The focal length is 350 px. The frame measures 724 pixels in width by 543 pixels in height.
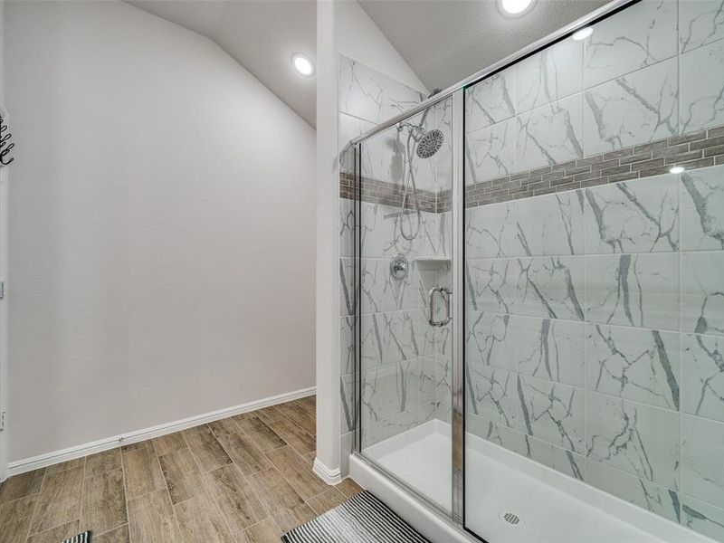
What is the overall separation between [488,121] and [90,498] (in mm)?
2792

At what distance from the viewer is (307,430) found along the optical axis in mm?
2387

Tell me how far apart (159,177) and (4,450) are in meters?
1.72

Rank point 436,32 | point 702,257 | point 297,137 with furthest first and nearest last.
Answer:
1. point 297,137
2. point 436,32
3. point 702,257

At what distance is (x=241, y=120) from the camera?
102 inches

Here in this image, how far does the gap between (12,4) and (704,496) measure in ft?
12.8

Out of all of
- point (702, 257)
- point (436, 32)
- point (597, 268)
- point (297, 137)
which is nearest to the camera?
point (702, 257)

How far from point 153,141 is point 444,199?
6.27ft

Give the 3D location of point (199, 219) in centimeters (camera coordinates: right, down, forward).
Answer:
(-116, -37, 241)

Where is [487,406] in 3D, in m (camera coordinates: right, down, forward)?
(0.68, 0.74, 1.92)

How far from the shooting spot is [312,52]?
230 centimetres

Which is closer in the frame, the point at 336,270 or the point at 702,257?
the point at 702,257

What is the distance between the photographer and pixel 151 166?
2.21m

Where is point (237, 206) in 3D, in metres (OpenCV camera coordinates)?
(-0.95, -0.49, 2.59)

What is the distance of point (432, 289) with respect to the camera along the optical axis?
190cm

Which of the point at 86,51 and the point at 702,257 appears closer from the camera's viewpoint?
the point at 702,257

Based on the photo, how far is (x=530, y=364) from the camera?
1.85 metres

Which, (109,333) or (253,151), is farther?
(253,151)

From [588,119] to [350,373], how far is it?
1682 millimetres

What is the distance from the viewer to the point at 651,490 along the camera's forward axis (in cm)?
148

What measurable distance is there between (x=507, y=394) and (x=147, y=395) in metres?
2.22

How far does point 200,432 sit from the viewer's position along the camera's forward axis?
2321 mm

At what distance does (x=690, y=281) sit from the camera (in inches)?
53.6
